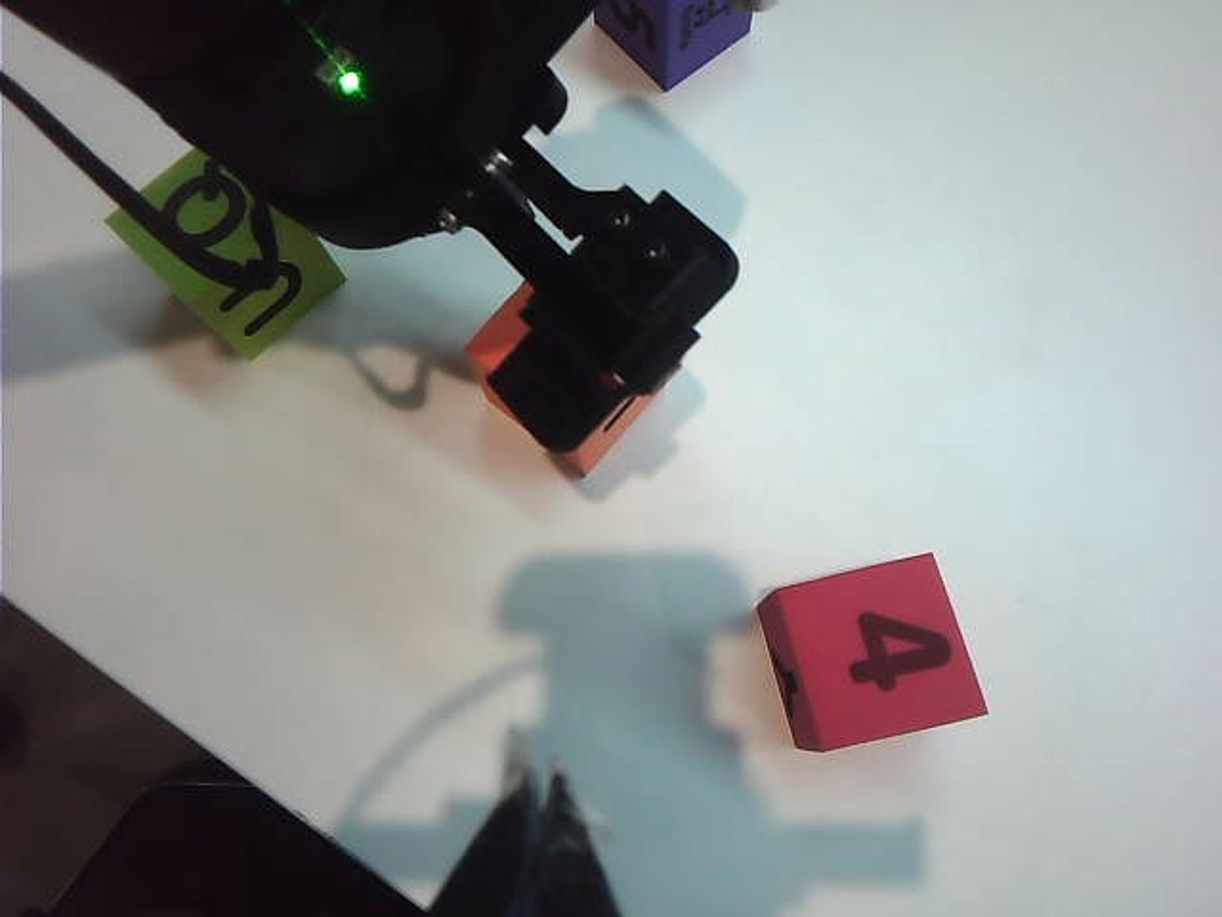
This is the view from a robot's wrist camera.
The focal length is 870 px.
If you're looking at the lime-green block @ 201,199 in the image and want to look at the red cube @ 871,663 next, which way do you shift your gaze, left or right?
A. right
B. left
A
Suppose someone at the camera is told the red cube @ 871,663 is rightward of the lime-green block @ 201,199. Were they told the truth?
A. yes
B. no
A
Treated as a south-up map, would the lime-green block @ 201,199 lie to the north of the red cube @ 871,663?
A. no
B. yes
A
